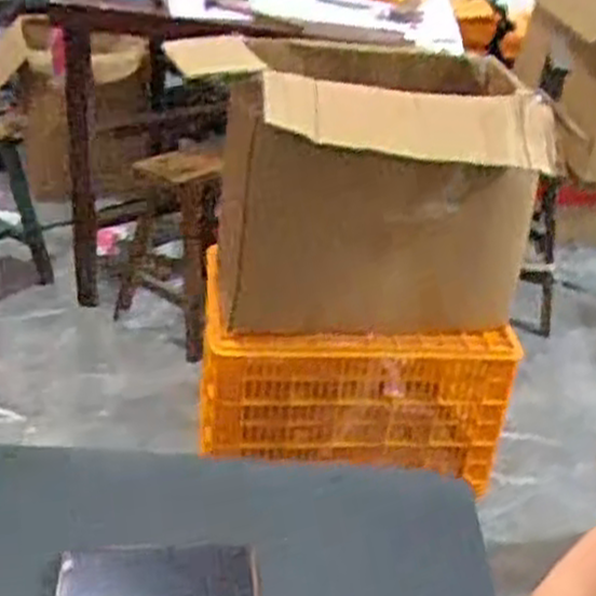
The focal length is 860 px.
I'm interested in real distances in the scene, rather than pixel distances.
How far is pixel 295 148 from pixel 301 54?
0.473 meters

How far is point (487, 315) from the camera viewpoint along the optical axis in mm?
1831

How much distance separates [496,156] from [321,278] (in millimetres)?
388

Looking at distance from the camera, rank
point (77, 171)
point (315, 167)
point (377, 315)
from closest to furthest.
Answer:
1. point (315, 167)
2. point (377, 315)
3. point (77, 171)

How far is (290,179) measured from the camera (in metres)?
1.451

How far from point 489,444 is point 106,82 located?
4.923ft

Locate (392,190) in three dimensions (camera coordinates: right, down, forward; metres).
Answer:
(0.166, -0.189, 1.507)

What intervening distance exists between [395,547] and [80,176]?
2.130 metres

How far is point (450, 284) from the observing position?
1.715 m

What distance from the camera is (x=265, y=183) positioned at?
4.729 ft

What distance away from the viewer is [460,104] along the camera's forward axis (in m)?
1.563

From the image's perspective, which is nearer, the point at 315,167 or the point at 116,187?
the point at 315,167

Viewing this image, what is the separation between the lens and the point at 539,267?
2584mm

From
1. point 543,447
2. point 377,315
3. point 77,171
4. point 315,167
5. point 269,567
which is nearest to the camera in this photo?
point 269,567

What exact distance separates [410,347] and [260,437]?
13.85 inches

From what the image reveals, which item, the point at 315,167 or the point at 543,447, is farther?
the point at 543,447

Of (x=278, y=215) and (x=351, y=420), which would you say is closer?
(x=278, y=215)

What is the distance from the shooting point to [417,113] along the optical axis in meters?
1.504

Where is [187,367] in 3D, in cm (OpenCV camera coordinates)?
(-28.7, 18.1, 226.4)

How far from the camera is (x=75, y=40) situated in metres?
2.345

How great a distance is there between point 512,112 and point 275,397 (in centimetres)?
71.1

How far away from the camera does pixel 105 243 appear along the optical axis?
2627mm

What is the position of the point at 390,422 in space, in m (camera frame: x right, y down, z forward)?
(0.194, 0.262, 1.807)
